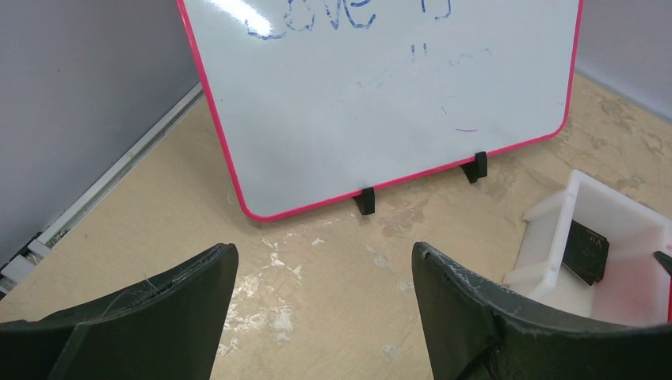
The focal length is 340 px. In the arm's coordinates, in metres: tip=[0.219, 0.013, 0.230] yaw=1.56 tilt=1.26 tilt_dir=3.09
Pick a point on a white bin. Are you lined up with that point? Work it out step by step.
White bin: at (626, 300)
Where the gripper would land if lowered straight down: (299, 307)
Offset right in the image ≈ 0.341 m
Offset up in the image ≈ 0.008 m
Image right, in the arm's axes = (cos(yaw), sin(yaw)) = (cos(1.56), sin(1.56)) = (0.011, 1.000)
Image up, in the arm's axes = (-sin(yaw), cos(yaw)) = (-1.000, 0.011)
Move = offset right × image right + offset up × image up = 0.341 × (0.011, 1.000) + 0.008 × (-1.000, 0.011) = (-0.004, 0.341) m
Goal = tip + move = (0.219, 0.013) + (-0.004, 0.341) = (0.215, 0.354) m
Distance to move = √((-0.004)² + 0.341²) = 0.341 m
Lined up (within 0.02 m)? 0.341 ≥ 0.02, so no
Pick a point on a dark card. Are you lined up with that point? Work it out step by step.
Dark card: at (586, 248)
Where the gripper would land if lowered straight down: (299, 307)
Offset right in the image ≈ 0.340 m
Offset up in the image ≈ 0.072 m
Image right, in the arm's axes = (cos(yaw), sin(yaw)) = (cos(1.56), sin(1.56)) = (0.011, 1.000)
Image up, in the arm's axes = (-sin(yaw), cos(yaw)) = (-1.000, 0.011)
Move = offset right × image right + offset up × image up = 0.340 × (0.011, 1.000) + 0.072 × (-1.000, 0.011) = (-0.068, 0.341) m
Goal = tip + move = (0.219, 0.013) + (-0.068, 0.341) = (0.151, 0.354) m
Distance to move = √((-0.068)² + 0.341²) = 0.348 m
Lined up (within 0.02 m)? 0.348 ≥ 0.02, so no
